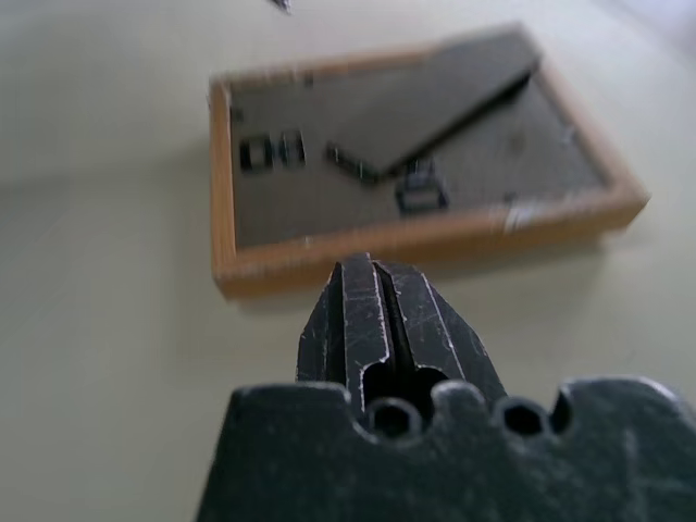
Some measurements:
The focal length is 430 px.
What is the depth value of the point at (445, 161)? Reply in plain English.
Looking through the camera, the point at (445, 161) is about 17.2 cm away.
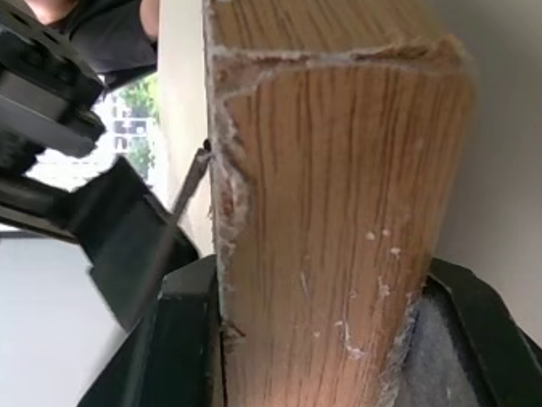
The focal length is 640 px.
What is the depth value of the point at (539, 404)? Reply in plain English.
Looking through the camera, the point at (539, 404) is about 6.7 cm away.
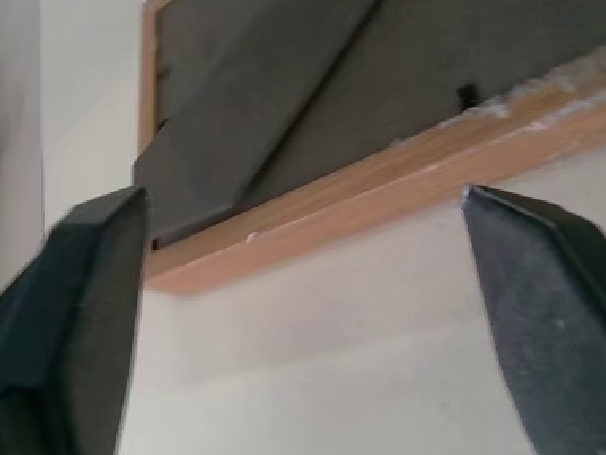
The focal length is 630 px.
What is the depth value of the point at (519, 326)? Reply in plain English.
Looking through the camera, the point at (519, 326) is about 9.0 cm away.
